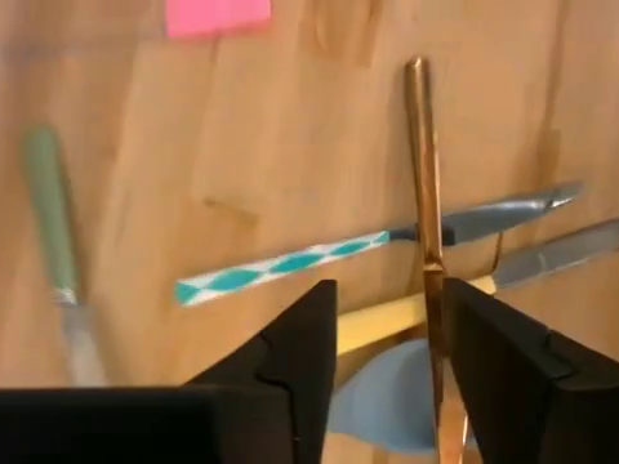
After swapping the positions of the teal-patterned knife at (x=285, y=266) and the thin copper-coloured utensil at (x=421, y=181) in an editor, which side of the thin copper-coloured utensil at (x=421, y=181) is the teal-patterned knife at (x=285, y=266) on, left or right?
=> Right
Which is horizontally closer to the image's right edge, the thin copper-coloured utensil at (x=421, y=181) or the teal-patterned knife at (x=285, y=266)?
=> The thin copper-coloured utensil
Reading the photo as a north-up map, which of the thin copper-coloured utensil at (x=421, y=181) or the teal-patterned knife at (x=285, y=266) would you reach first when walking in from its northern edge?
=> The thin copper-coloured utensil
